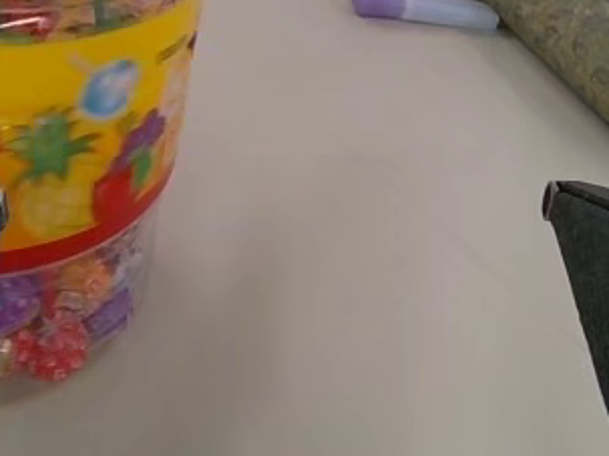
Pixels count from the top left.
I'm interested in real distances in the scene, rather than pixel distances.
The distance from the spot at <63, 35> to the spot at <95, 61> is 10 mm.
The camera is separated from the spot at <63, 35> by 148 mm.
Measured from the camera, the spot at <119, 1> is 153 mm away.
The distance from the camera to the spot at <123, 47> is 160 mm.
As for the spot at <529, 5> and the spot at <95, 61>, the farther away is the spot at <529, 5>.
